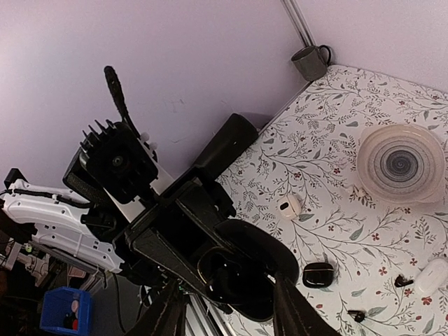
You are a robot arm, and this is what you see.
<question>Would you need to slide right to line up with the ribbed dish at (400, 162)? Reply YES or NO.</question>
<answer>YES</answer>
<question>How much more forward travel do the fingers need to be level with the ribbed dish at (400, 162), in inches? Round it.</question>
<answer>11</answer>
